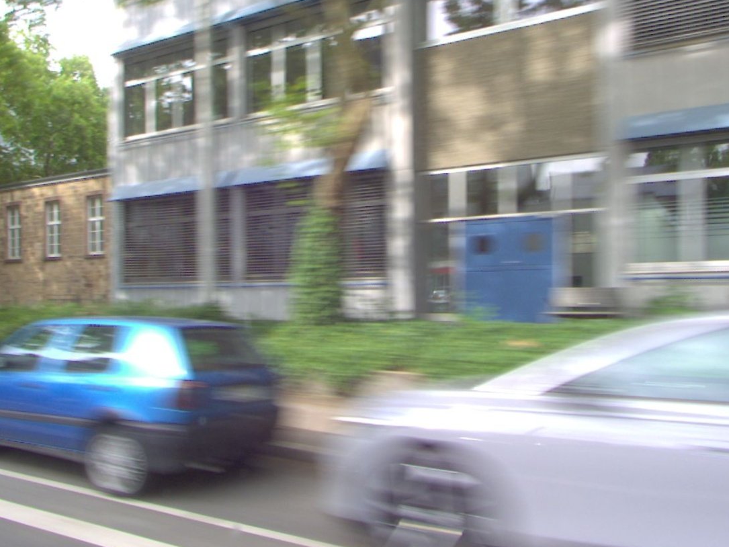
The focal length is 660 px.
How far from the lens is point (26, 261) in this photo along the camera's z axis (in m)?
37.3

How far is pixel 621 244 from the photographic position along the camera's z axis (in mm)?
11810

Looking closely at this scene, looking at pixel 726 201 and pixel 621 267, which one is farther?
pixel 726 201

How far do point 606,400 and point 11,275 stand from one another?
135 ft

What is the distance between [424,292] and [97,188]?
1019 inches

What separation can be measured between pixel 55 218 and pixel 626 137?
111 feet

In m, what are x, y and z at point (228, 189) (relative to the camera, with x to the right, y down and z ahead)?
(-3.33, -1.97, 16.03)

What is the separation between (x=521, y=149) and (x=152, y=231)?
990 cm

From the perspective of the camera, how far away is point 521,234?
13.3 meters

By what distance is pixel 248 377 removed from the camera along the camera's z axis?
5606 millimetres

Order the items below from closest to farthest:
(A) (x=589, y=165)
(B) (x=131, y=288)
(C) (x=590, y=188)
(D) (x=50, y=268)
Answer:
(A) (x=589, y=165)
(C) (x=590, y=188)
(B) (x=131, y=288)
(D) (x=50, y=268)

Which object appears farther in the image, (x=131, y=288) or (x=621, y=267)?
(x=131, y=288)

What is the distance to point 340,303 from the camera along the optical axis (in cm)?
1059

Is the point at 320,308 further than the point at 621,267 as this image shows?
No

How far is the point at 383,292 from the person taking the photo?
46.0 ft

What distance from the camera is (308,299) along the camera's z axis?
10.5m

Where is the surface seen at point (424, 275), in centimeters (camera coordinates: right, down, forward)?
(128, 5, 1429)

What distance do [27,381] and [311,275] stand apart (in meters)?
5.32

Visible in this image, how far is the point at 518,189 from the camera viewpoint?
16555 millimetres

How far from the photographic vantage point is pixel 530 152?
1318cm

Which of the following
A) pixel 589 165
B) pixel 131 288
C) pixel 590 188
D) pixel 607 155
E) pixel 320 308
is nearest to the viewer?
pixel 320 308

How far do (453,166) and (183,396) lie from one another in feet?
32.7

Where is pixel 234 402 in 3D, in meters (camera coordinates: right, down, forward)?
(-1.08, 1.03, 5.40)
